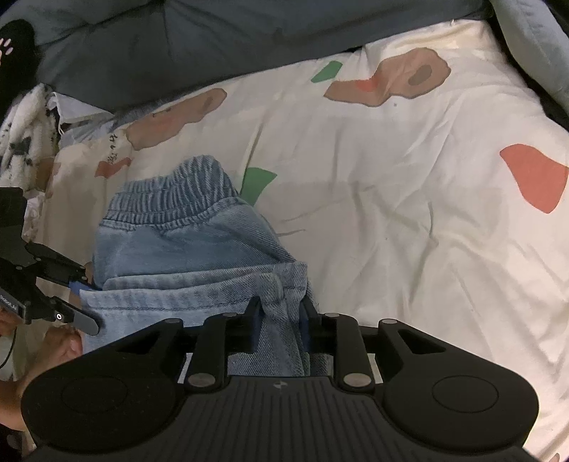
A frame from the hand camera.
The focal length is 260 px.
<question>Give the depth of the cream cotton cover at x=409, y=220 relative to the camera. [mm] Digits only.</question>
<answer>186</answer>
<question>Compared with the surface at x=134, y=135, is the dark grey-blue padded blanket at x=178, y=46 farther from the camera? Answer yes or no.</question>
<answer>No</answer>
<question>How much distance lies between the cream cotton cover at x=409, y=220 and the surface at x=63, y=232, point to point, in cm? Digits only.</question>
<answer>48.6</answer>
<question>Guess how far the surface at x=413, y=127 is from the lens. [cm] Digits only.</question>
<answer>21.2</answer>
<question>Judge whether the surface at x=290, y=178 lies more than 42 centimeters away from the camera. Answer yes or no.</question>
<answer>No</answer>
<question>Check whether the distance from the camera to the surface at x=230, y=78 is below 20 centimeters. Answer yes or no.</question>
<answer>No</answer>
